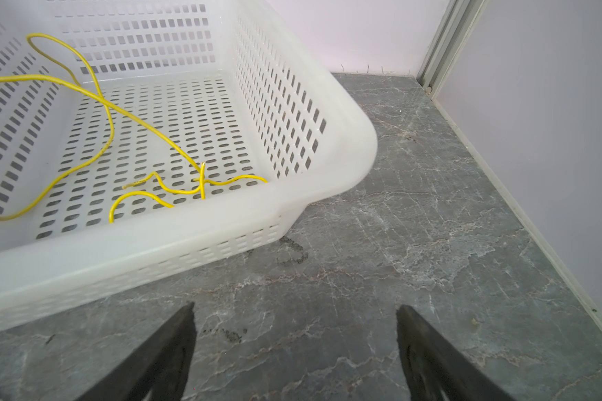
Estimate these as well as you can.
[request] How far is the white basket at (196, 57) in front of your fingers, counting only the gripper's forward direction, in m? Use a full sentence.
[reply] The forward offset of the white basket at (196, 57) from the gripper's fingertips along the gripper's axis is 0.305 m.
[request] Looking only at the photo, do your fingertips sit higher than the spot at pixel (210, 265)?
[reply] No.
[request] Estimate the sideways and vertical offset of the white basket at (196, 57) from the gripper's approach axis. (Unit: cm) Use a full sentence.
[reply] To center the white basket at (196, 57) on the tool axis, the gripper moves 13.4 cm left and 9.3 cm up.
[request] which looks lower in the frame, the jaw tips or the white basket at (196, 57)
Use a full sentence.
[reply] In the frame, the jaw tips appear lower than the white basket at (196, 57).
